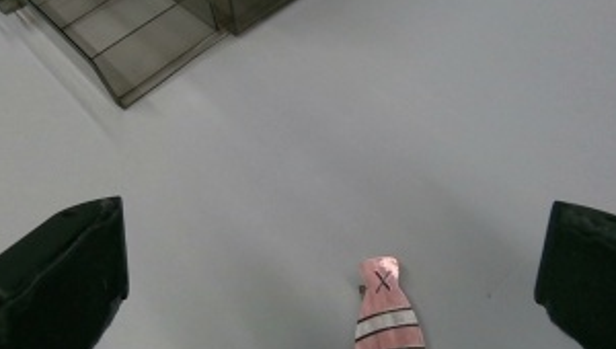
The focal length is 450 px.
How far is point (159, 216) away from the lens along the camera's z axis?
0.587 ft

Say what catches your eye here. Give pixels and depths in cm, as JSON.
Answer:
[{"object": "pink hair clip", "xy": [389, 347], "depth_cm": 14.7}, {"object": "white table", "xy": [467, 120], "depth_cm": 20.3}]

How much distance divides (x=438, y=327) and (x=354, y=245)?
0.041m

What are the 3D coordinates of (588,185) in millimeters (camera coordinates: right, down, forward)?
(112, 5, 184)

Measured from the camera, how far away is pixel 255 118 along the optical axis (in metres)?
0.206

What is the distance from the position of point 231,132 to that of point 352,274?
3.32 inches

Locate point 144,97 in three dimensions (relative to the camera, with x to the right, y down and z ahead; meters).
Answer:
(-0.080, -0.038, 0.216)

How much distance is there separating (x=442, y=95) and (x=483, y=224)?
67 mm

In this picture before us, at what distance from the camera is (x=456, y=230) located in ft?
0.569

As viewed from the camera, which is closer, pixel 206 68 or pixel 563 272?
pixel 563 272

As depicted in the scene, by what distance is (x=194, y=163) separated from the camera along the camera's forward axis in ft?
0.632

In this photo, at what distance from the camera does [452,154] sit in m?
0.193

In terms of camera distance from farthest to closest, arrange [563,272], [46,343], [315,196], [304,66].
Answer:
[304,66] > [315,196] > [563,272] > [46,343]

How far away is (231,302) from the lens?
0.159 m

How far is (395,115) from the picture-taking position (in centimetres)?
20.5

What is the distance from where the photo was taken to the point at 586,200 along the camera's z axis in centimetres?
18.0

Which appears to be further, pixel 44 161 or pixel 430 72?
pixel 430 72

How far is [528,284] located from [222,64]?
0.550 feet
